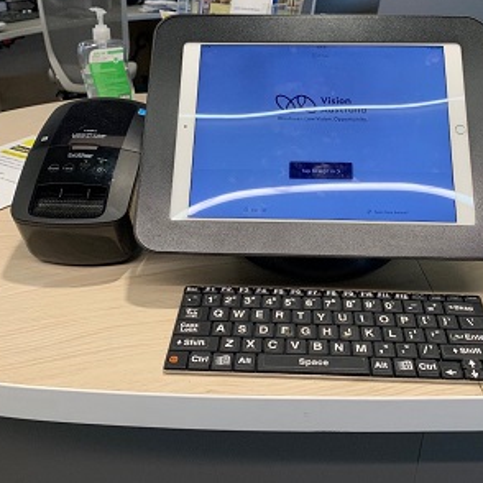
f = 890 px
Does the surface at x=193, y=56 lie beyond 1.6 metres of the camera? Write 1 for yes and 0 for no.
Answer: 0
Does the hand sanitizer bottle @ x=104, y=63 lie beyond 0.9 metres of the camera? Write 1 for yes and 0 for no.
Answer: 1
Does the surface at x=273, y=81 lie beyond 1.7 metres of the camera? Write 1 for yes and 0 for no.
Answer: 0
